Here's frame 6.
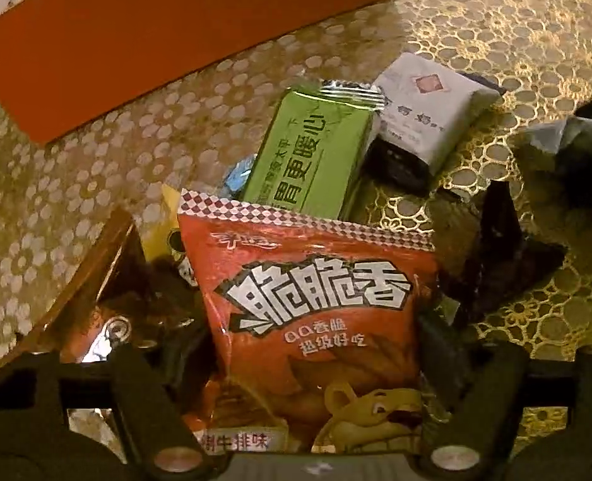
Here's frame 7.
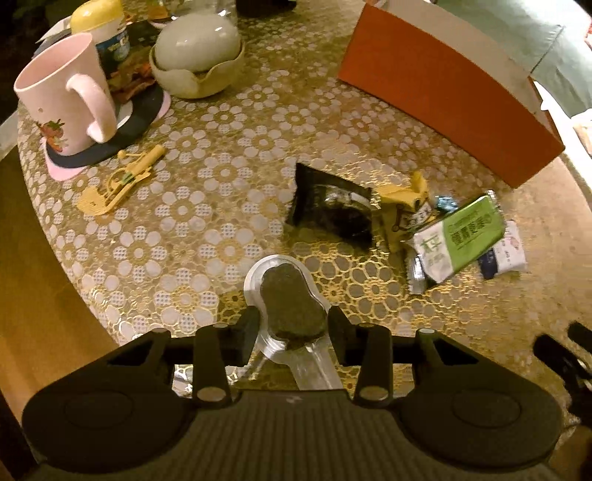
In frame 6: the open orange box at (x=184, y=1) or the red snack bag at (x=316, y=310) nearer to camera The red snack bag.
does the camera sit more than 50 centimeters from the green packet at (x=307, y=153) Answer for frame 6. No.
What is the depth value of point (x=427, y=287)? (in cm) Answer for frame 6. 15.7 centimeters.
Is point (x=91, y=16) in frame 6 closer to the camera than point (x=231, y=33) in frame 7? No.
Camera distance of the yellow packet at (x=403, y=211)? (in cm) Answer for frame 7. 20.6 centimeters.
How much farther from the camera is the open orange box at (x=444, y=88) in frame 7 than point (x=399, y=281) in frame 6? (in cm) 7.6 centimeters.
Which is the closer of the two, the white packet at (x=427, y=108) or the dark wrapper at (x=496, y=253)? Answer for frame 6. The dark wrapper.
